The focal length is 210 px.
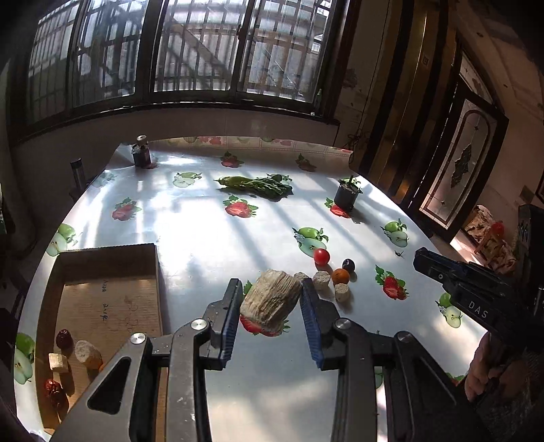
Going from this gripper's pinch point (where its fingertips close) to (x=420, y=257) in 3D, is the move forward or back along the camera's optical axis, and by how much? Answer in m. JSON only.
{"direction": "forward", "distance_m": 0.061}

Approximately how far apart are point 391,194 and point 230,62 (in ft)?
4.772

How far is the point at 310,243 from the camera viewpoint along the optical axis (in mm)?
393

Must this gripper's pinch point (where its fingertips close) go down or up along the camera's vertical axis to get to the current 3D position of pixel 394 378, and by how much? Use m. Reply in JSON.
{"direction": "down", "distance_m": 0.018}

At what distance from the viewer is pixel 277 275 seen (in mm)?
102

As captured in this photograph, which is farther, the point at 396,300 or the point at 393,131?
the point at 393,131

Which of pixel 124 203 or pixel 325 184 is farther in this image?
pixel 325 184

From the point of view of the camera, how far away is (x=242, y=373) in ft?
0.644

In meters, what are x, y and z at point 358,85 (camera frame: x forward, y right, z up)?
(1.110, 0.610, 1.001)

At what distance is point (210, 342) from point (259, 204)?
1.336ft

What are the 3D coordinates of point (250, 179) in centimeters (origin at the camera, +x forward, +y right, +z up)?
(50.3, -5.2, 12.2)

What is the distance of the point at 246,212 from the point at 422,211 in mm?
2611

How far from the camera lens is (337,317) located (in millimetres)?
81

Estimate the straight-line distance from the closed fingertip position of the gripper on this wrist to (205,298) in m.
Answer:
0.173

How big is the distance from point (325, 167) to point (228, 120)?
72.1cm

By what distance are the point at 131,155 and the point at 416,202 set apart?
280.6cm

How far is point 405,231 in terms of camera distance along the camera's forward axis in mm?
461

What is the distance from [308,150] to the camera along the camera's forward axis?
0.674 meters

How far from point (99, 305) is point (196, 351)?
0.265m

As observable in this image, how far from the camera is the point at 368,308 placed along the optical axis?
29.4cm

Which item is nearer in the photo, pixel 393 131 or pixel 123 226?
pixel 123 226

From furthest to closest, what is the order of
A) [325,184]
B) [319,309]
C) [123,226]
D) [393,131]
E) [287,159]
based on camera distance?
1. [393,131]
2. [287,159]
3. [325,184]
4. [123,226]
5. [319,309]

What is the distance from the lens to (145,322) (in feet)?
0.699

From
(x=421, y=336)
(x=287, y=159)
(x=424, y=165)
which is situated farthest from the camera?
(x=424, y=165)

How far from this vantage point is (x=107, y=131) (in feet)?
2.848

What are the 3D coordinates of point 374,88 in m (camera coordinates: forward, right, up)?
(1.117, 0.740, 1.007)

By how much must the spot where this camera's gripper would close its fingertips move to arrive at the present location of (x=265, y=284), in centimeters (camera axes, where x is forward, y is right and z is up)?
(-3.1, -0.3, 0.8)
